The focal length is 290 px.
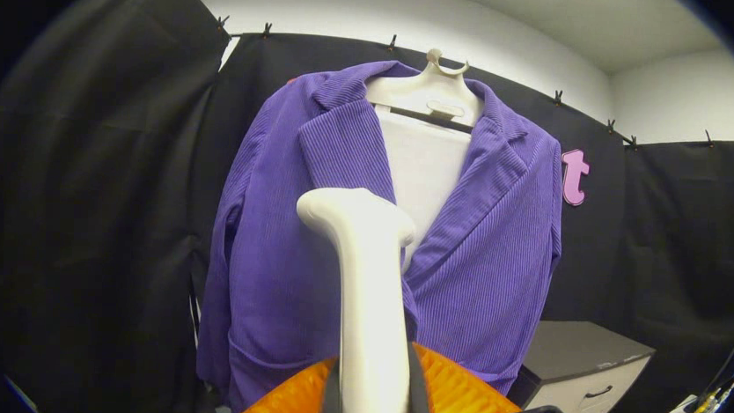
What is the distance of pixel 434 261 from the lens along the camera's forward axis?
281 mm

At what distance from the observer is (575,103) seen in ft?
4.857

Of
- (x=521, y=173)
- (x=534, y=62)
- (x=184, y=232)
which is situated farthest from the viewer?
(x=534, y=62)

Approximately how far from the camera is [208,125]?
38.19 inches

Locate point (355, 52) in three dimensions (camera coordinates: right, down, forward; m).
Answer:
(-0.052, -0.749, 1.053)

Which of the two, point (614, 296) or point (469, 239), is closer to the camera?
point (469, 239)

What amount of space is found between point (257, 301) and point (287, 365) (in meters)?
0.085

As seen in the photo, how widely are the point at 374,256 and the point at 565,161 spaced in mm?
1301

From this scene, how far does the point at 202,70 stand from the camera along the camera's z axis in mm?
867

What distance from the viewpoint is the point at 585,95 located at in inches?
59.20

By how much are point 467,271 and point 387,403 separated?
23.3 cm

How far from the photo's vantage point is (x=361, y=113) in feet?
1.017

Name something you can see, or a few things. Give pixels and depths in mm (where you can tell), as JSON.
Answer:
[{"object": "garment steamer", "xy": [370, 331], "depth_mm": 109}, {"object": "purple jacket", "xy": [484, 261], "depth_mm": 296}, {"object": "hanger", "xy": [429, 89]}]

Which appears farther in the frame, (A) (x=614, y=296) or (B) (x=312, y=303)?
(A) (x=614, y=296)

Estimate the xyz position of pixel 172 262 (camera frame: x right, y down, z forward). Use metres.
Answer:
(-0.691, 0.205, 0.837)

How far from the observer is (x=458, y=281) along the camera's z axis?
0.286 meters

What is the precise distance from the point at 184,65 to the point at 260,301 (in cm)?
102.3

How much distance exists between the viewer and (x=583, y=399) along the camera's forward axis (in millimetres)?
329
